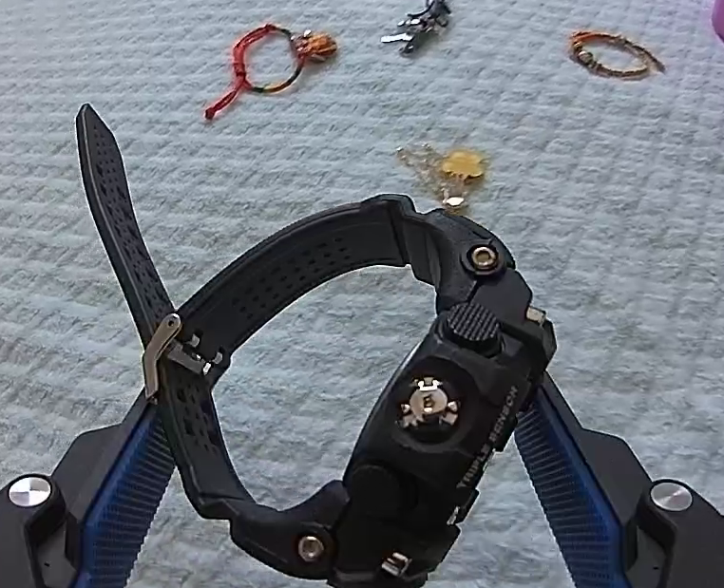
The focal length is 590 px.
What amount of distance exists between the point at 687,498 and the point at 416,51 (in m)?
0.320

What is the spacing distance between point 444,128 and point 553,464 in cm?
23.3

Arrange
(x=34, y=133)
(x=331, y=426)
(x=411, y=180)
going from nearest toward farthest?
1. (x=331, y=426)
2. (x=411, y=180)
3. (x=34, y=133)

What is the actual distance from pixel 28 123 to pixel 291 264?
1.010 feet

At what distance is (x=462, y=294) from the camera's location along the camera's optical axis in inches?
3.53

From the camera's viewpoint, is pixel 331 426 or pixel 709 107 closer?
pixel 331 426

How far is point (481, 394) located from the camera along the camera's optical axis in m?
0.084

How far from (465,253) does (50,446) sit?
0.194m

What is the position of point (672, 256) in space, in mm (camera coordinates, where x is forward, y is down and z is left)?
(255, -15, -151)

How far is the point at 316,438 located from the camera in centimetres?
21.1

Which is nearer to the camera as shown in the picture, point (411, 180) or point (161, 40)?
point (411, 180)

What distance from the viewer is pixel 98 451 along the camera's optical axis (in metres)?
0.087

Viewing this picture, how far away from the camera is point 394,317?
238 mm

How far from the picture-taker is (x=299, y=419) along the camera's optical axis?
216 millimetres

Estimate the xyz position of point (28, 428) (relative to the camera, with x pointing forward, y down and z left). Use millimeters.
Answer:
(209, 59, 136)

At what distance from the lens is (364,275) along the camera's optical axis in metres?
0.249

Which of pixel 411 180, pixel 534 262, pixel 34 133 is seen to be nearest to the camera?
pixel 534 262

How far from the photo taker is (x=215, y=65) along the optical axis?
0.339 meters

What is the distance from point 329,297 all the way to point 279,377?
42mm

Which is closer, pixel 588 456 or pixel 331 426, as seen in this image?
pixel 588 456

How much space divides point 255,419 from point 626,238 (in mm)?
189

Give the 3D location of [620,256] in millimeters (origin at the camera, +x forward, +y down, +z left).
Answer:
(256, -15, -122)

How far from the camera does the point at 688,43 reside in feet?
1.178
